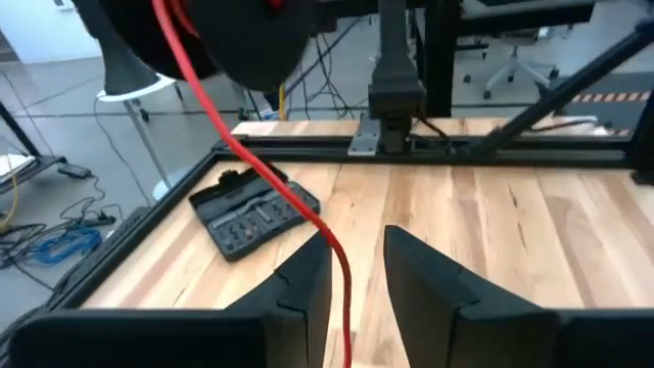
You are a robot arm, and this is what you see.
- Farther one, the spot at pixel (488, 81) or the spot at pixel (40, 167)?
- The spot at pixel (488, 81).
- Farther one, the spot at pixel (148, 49) or the spot at pixel (292, 231)?
- The spot at pixel (292, 231).
- Farther one, the spot at pixel (512, 227) or the spot at pixel (209, 26)?
- The spot at pixel (512, 227).
- I'd like the distance from the camera to the spot at pixel (613, 225). A rough figure will do.
- 0.41 m.
- How much distance lies between the spot at pixel (292, 231) and the spot at pixel (512, 227), point to point? A rough figure will do.
- 0.30 m.
